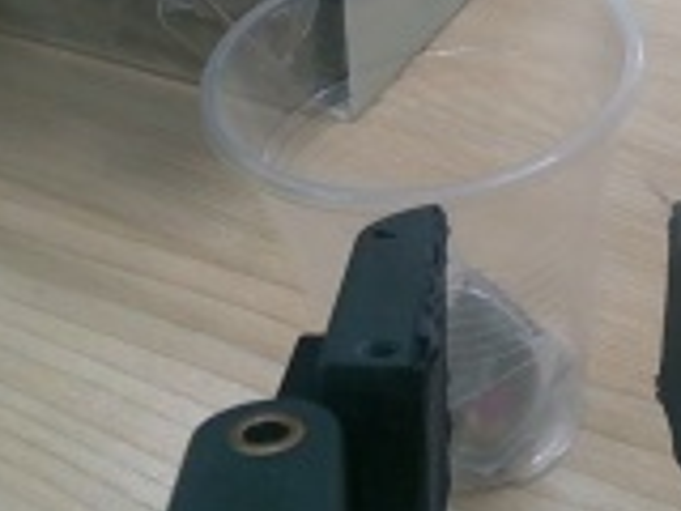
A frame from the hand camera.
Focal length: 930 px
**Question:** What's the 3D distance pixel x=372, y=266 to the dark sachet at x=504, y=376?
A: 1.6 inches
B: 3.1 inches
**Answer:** B

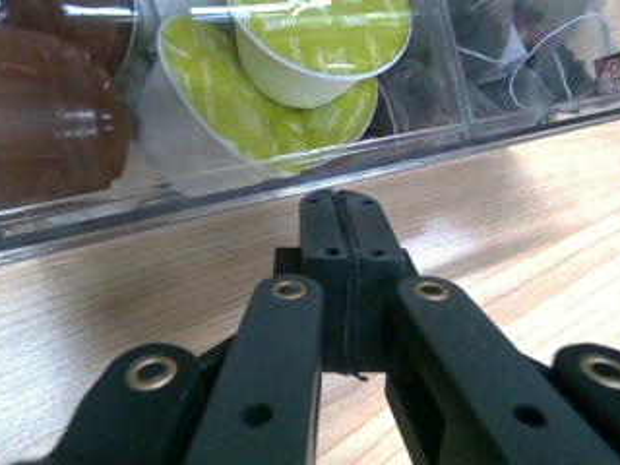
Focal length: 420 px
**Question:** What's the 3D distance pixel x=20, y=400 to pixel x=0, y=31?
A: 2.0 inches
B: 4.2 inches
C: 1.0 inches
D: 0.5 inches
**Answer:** B

